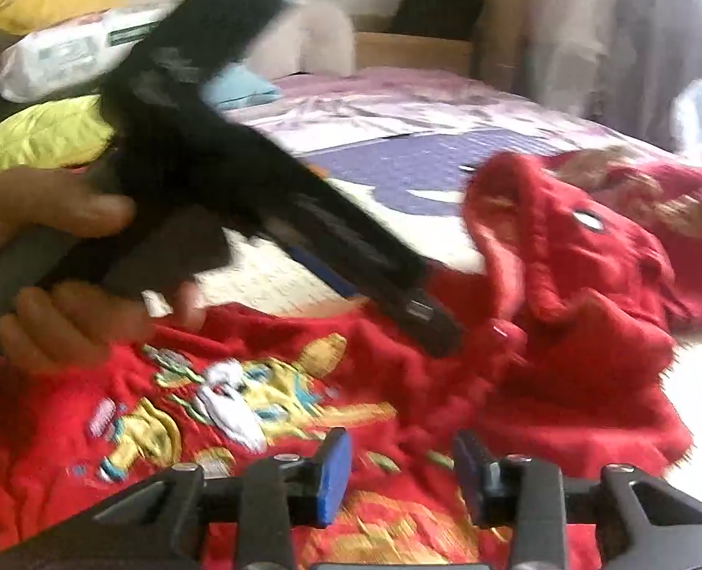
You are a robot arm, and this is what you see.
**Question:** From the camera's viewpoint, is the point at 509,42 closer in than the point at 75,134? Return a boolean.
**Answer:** False

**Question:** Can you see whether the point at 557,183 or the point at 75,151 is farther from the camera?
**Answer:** point at 75,151

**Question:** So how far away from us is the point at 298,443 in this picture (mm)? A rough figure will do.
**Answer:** 214

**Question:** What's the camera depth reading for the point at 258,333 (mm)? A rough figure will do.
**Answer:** 282

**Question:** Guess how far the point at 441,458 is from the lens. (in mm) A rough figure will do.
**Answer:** 211

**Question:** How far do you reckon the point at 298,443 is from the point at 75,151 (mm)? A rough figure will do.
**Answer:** 452

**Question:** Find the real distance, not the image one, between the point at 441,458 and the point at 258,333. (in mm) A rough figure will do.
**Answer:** 134

